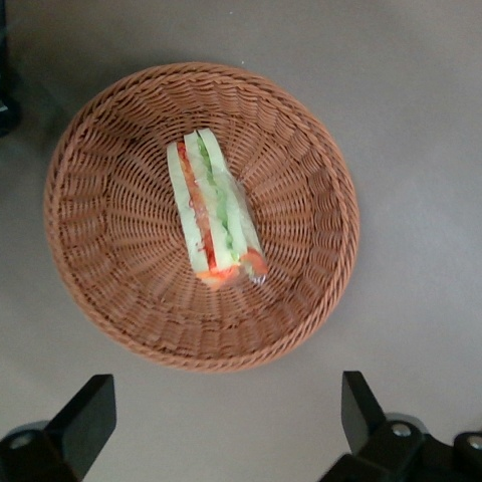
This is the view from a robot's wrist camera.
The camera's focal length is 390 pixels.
estimated width of the round reddish-brown wicker basket = 0.290 meters.
